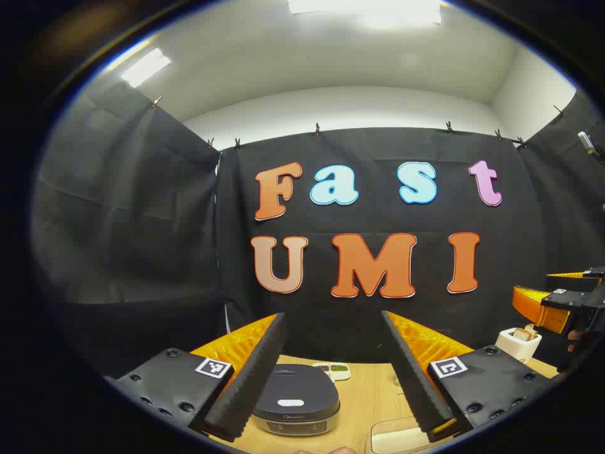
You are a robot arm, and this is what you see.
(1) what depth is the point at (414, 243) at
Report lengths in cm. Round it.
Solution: about 72 centimeters
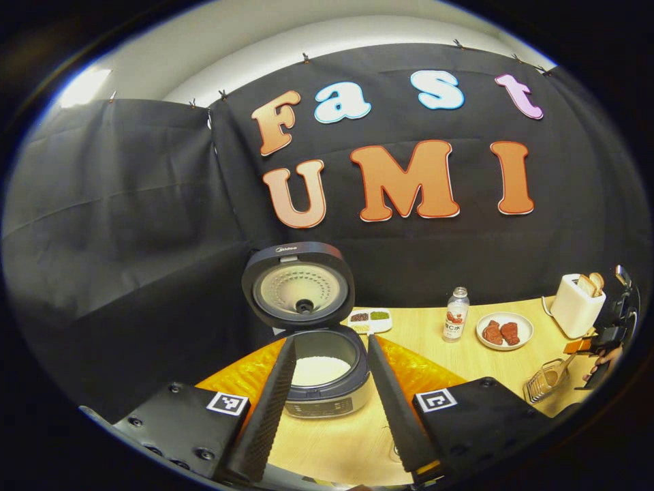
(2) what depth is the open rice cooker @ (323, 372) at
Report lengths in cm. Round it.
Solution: about 44 centimeters
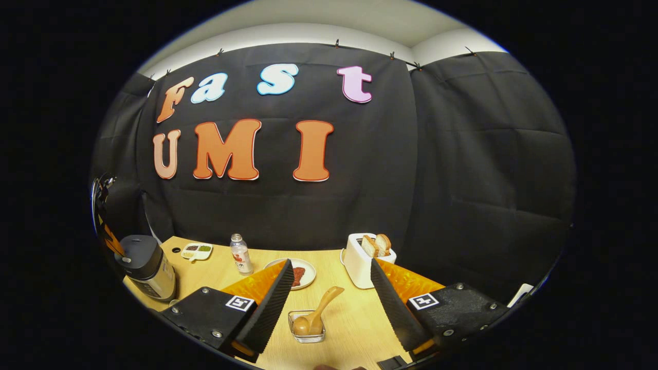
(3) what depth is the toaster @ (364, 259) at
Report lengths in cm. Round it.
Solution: about 45 centimeters
